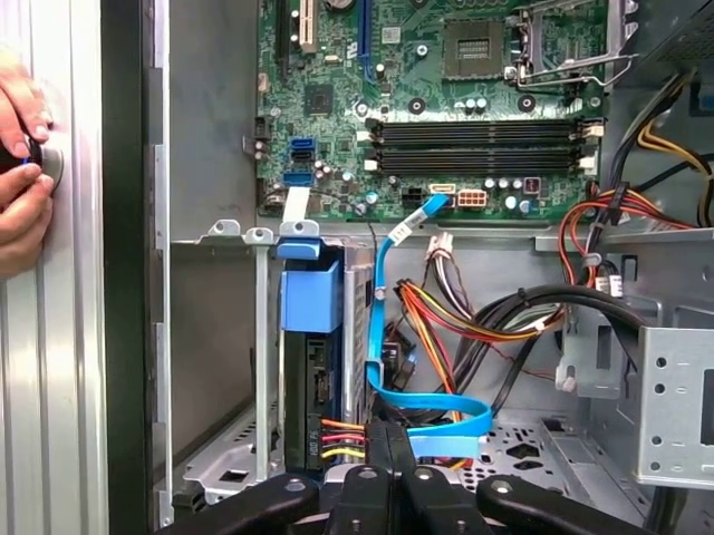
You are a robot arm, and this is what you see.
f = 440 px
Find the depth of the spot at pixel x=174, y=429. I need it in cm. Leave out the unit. 22.4
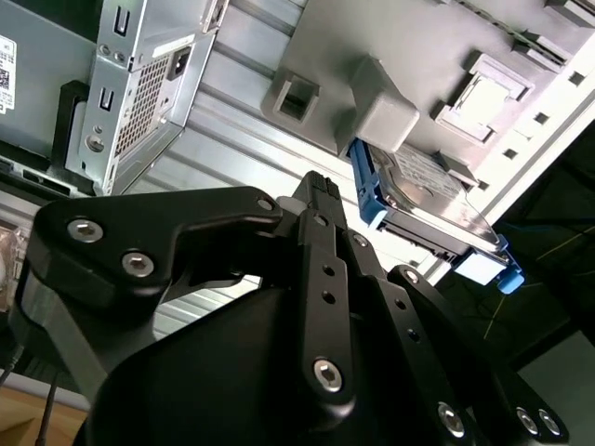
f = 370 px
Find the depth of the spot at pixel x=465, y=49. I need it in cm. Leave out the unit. 30.6
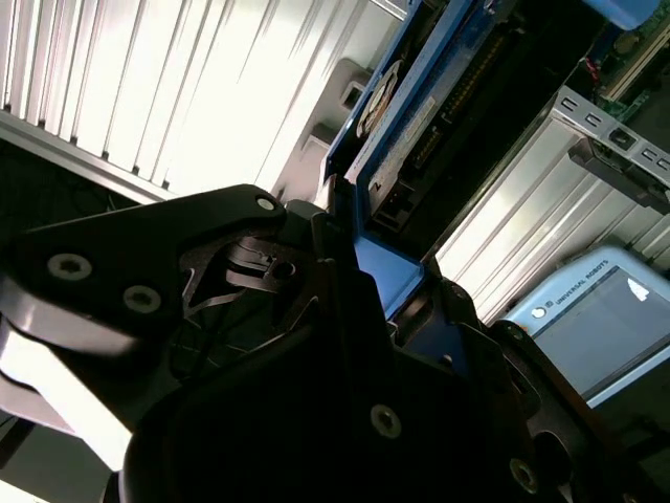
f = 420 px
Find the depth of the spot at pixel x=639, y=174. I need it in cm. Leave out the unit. 32.3
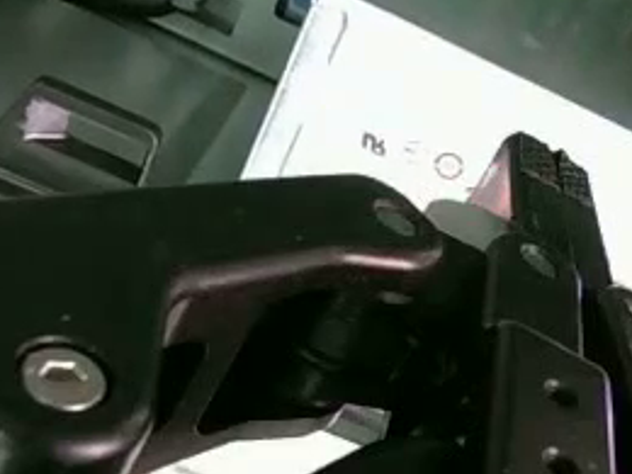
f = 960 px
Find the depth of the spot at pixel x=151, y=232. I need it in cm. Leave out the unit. 9.5
